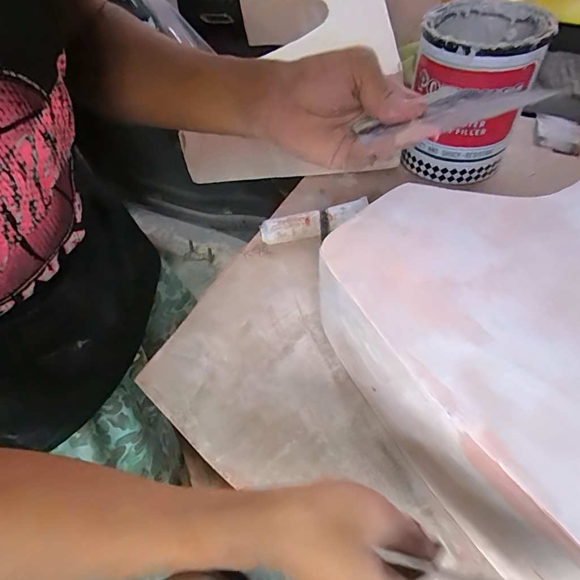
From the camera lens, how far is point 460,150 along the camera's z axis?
0.584 metres

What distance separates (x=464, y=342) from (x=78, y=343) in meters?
0.380

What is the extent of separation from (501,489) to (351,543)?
4.33 inches

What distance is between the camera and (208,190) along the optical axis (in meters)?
1.325

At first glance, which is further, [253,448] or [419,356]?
[253,448]

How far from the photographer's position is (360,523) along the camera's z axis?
0.723ft

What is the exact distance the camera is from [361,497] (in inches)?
8.99

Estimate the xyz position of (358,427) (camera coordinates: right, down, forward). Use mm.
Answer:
(71, 141, 398)

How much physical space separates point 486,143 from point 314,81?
407mm

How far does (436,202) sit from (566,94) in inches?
29.64

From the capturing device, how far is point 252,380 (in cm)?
43.8

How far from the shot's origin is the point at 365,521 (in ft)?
0.724

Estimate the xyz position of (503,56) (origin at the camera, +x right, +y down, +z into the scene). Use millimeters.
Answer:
(258, -282, 470)

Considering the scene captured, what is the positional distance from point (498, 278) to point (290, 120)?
22.2cm

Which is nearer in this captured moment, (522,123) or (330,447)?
(330,447)

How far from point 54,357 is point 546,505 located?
1.409 feet

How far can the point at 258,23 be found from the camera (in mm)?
1158

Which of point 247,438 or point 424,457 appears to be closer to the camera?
point 424,457

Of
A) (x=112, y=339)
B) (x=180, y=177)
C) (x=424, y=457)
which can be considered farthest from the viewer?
(x=180, y=177)

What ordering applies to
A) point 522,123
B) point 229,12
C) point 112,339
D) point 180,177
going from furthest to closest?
1. point 229,12
2. point 180,177
3. point 522,123
4. point 112,339

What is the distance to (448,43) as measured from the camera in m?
0.496

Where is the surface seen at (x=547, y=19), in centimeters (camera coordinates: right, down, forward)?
(33.7, -35.3, 51.0)

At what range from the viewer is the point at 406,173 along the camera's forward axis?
2.156 ft
